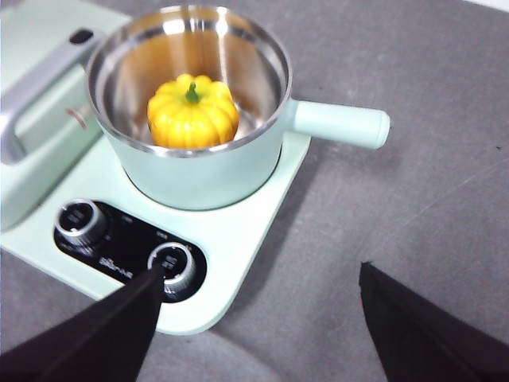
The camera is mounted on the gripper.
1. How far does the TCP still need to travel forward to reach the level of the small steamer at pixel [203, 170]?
14.4 centimeters.
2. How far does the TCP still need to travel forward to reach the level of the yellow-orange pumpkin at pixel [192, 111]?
20.1 centimeters.
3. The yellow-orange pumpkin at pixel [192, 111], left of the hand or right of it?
Left.
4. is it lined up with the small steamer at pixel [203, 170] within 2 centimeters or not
No.
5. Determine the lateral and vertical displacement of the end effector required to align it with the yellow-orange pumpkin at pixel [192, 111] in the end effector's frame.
5.8 centimeters left; 2.4 centimeters up.
